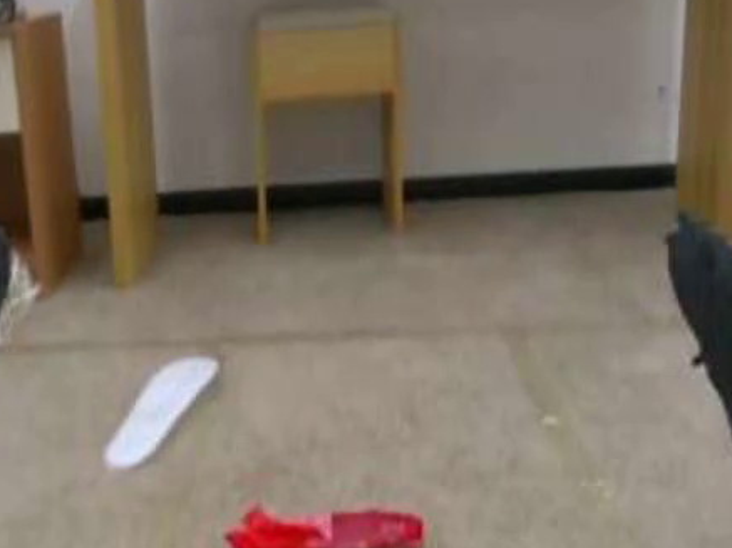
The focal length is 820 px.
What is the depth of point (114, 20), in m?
1.702
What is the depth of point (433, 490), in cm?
106.3
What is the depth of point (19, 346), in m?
1.548
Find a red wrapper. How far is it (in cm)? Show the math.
Location: (268, 540)
Endpoints: (231, 546), (415, 514)
Size in pixels = sqrt((415 - 231)^2 + (546 - 514)^2) = 187 px
Real size: about 21.6 cm
Depth = focal length * real size / size in pixels = 820 * 21.6 / 187 = 94.7 cm
